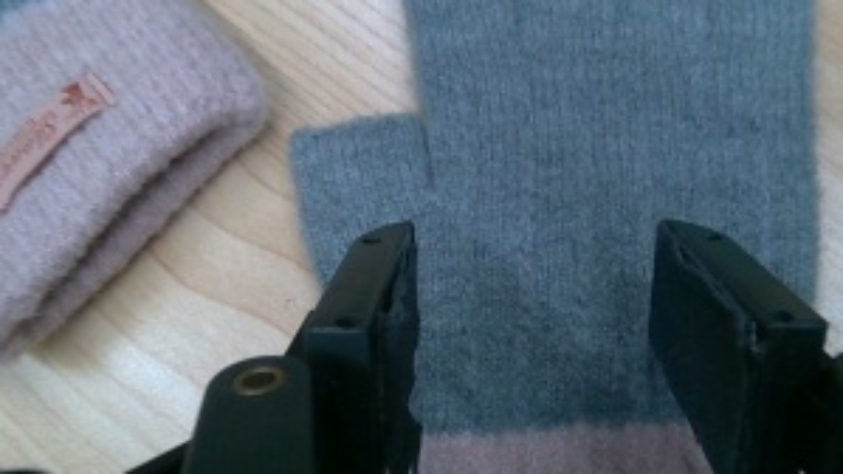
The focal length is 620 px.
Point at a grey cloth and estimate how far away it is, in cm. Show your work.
Position in the image: (616, 63)
Edges: (300, 190), (813, 183)
Span in pixels = √((813 - 300)² + (190 - 183)²) = 513 px
Real span ≈ 11.2 cm
Distance from the camera = focal length × real span / span in pixels = 620 × 11.2 / 513 = 13.5 cm
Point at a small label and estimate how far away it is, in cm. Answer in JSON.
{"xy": [83, 97], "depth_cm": 12.3}
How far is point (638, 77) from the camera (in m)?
0.139
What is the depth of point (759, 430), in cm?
7.1
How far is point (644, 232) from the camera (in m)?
0.130
